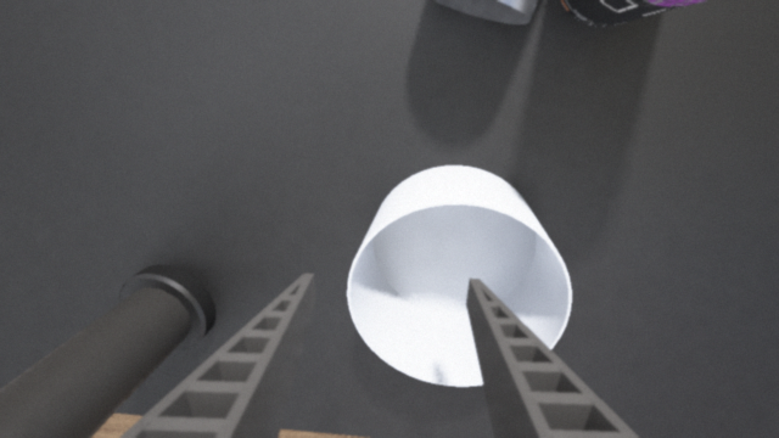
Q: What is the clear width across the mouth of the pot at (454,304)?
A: 131 millimetres
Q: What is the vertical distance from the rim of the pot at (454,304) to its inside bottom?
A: 77 millimetres
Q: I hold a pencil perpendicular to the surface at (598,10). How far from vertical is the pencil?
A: 90 degrees
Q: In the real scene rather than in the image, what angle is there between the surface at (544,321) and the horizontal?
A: 90 degrees
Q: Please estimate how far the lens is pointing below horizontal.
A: 66 degrees
